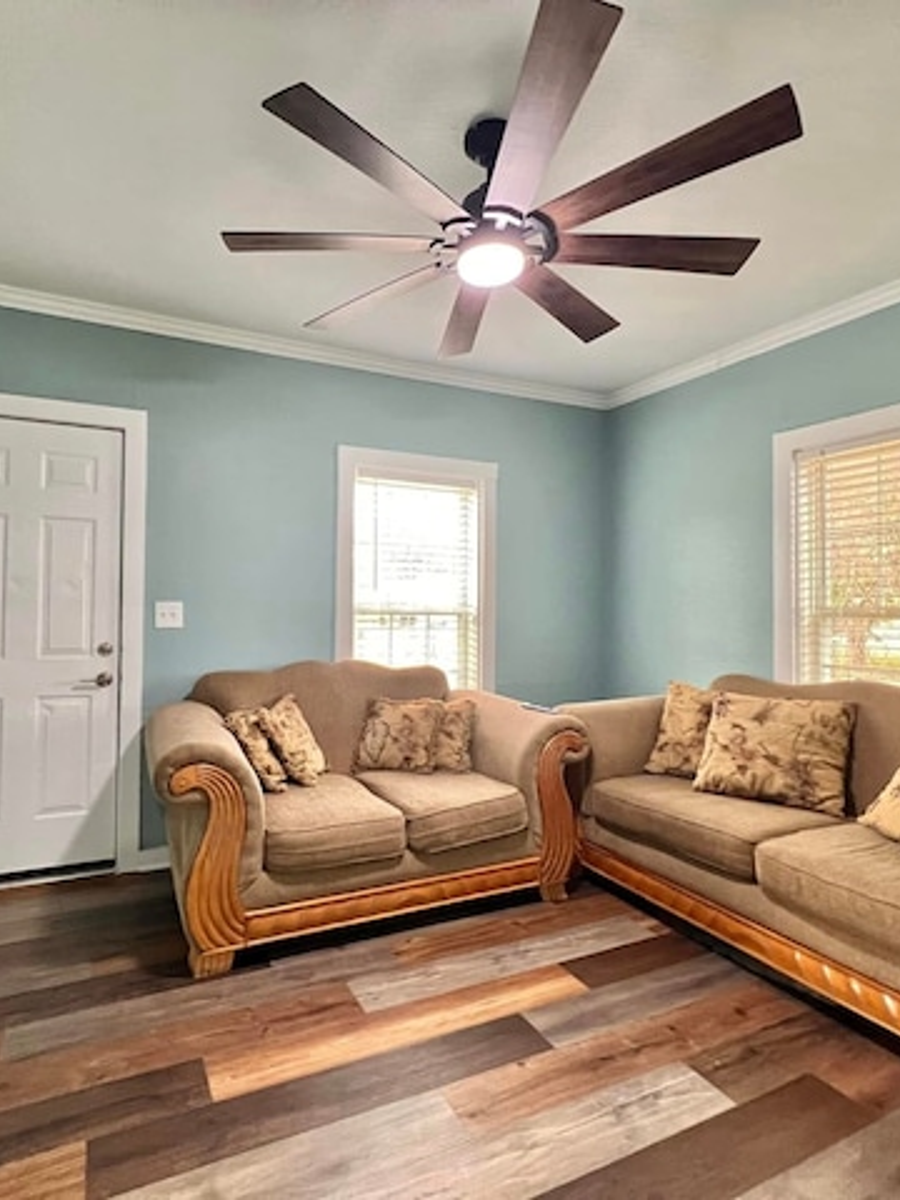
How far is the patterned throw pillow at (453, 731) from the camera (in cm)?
310.2
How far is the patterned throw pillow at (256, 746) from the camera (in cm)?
278.3
